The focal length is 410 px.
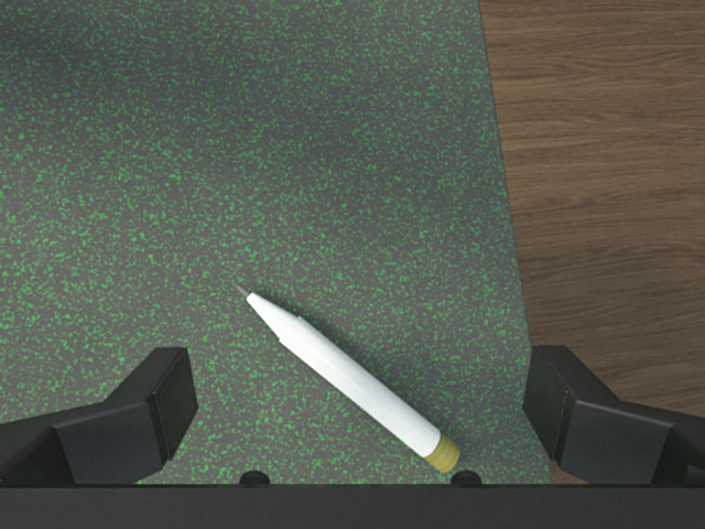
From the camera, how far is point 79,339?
0.18 m

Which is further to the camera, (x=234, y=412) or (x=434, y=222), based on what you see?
(x=434, y=222)

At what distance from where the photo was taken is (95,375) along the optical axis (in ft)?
0.58

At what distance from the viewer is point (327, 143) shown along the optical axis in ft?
0.65

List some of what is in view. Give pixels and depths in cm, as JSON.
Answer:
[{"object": "marker", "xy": [357, 384], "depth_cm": 17.8}]

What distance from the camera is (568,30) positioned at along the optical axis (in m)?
1.21

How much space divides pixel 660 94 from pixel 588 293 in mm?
659

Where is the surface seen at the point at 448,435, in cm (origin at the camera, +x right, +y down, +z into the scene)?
(4.6, 8.2, 19.5)

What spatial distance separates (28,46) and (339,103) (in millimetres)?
143

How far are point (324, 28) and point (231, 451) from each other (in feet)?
0.68

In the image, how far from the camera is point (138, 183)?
0.19 meters

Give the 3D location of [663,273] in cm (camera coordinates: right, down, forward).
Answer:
(90.2, 2.7, 118.1)

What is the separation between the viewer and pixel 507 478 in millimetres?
197

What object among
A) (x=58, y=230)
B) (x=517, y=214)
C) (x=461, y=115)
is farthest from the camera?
(x=517, y=214)

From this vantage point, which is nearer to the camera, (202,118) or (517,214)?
(202,118)

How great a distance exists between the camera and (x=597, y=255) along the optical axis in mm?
1158

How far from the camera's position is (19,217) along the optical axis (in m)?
0.18

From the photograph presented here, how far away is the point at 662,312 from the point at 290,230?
1350 millimetres
